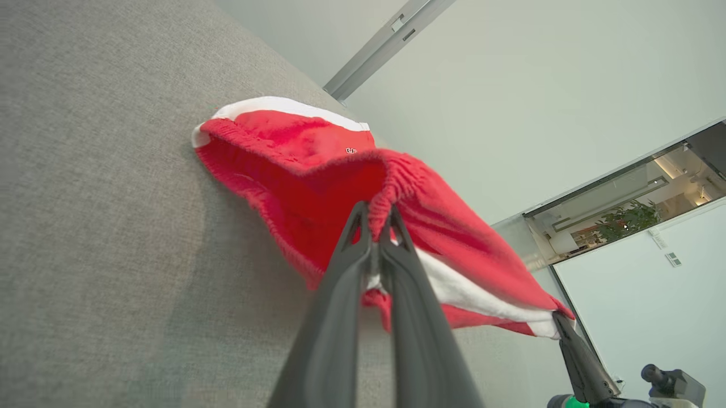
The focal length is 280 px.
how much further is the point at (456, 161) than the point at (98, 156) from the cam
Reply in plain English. By about 85.6cm.
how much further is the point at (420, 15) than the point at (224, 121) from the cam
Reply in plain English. By about 43.7cm.
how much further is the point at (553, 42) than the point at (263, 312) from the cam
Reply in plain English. By about 51.2cm.
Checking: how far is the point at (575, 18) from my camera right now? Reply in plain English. Depth: 66.0cm.
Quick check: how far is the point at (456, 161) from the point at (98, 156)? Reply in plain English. About 99.6cm, straight-line.
